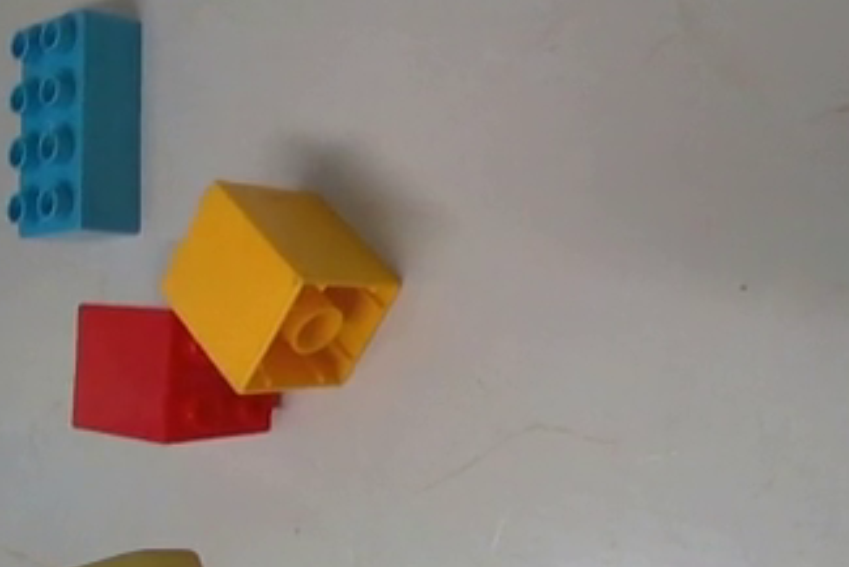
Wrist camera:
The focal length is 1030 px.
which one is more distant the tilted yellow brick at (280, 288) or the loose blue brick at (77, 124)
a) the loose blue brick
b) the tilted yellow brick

a)

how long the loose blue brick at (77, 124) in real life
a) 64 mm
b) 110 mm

a)

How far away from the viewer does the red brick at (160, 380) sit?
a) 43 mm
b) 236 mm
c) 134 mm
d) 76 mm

b)

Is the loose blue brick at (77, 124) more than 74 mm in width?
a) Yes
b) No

b)

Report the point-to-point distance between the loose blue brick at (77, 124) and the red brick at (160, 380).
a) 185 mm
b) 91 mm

b)

